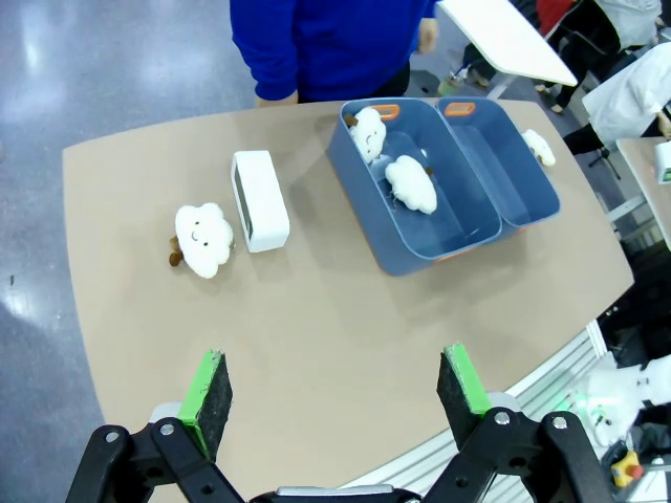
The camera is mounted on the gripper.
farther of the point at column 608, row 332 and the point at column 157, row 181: point at column 608, row 332
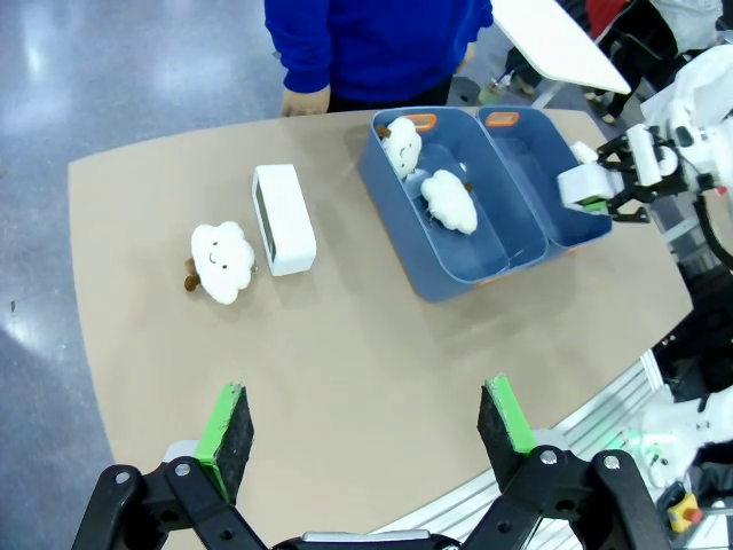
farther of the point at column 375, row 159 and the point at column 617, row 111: point at column 617, row 111
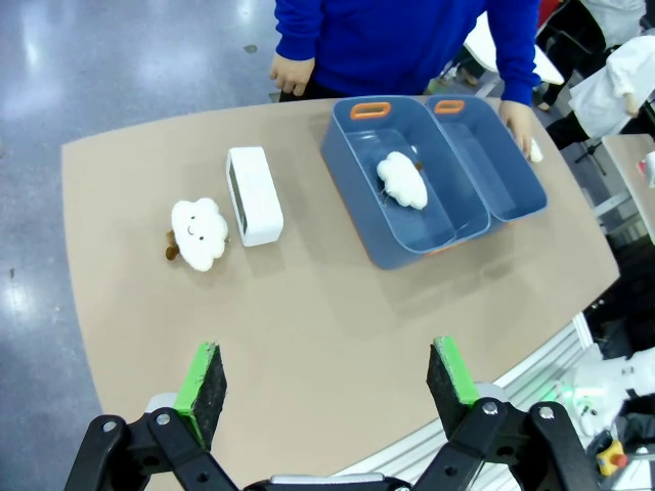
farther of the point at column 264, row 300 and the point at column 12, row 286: point at column 12, row 286
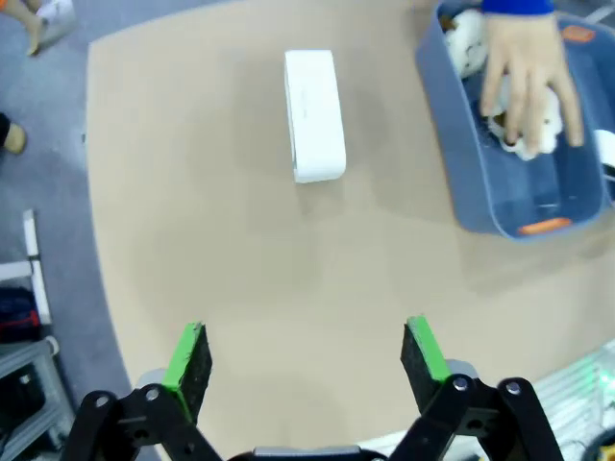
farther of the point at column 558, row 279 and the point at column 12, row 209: point at column 12, row 209
